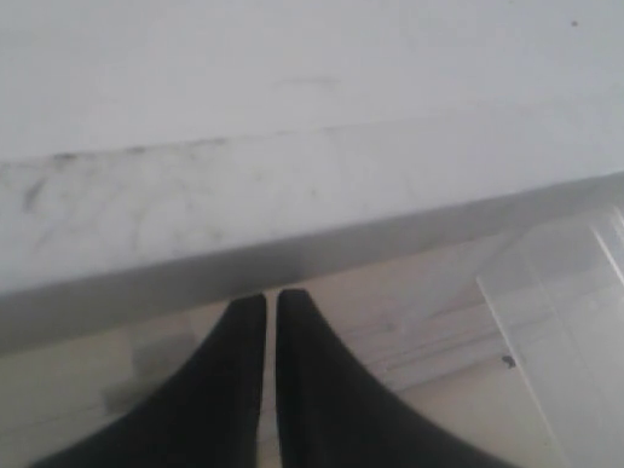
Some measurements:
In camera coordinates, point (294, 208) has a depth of 6.4 centimetres.
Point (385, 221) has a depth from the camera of 7.0 centimetres.
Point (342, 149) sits 7.1 centimetres from the camera.
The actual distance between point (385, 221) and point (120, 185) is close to 3.0 centimetres.
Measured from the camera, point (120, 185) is 5.8 centimetres away.
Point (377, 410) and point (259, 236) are 2.9 centimetres apart.
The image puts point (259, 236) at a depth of 6.1 centimetres.
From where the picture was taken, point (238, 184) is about 6.3 centimetres away.
